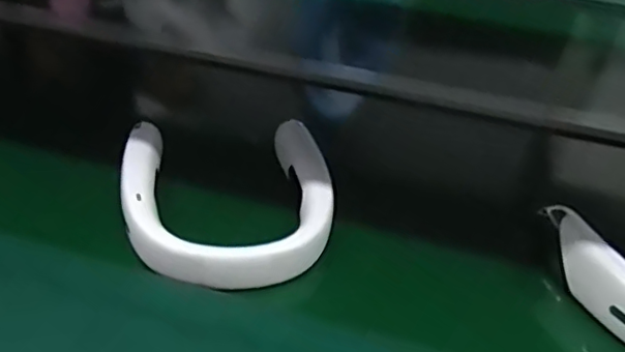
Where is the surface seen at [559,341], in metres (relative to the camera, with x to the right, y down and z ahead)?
(0.208, 0.143, 0.549)

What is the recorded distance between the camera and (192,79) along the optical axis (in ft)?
6.276

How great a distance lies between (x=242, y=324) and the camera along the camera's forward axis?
0.574 meters

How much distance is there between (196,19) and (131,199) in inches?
62.60

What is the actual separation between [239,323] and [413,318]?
0.522ft

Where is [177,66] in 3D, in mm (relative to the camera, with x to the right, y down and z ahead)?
(-409, -317, 1873)

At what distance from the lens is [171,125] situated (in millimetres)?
1985

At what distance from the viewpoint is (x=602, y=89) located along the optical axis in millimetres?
1693

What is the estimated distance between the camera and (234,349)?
585 millimetres

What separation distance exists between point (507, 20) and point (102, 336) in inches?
40.90

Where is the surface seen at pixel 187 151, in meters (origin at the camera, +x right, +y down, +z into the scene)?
(-0.421, -0.075, 2.060)

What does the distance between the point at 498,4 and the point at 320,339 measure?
0.945m

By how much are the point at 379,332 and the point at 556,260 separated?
16.5 centimetres

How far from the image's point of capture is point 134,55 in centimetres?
178.3

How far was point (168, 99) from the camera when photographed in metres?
1.927

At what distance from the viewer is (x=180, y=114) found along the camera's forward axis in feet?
6.449

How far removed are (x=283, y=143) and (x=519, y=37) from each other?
2.792 feet

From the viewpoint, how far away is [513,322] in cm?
56.2
